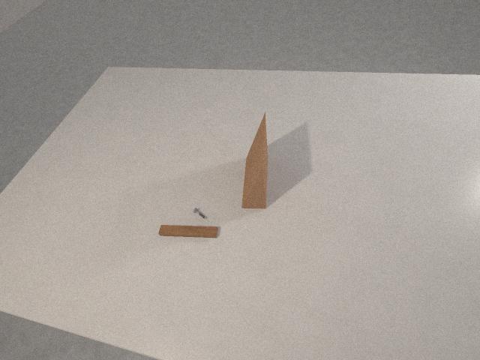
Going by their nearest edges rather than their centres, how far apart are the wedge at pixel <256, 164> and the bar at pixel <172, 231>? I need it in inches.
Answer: About 2.8 inches.
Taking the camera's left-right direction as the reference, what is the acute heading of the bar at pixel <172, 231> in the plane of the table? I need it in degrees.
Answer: About 5 deg.
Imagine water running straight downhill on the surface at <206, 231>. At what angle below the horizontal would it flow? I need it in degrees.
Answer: About 1 deg.
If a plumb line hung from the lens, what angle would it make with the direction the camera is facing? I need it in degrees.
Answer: About 35 deg.
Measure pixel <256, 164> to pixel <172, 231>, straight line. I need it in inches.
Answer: About 9.2 inches.
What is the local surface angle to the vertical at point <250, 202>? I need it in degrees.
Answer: About 0 deg.
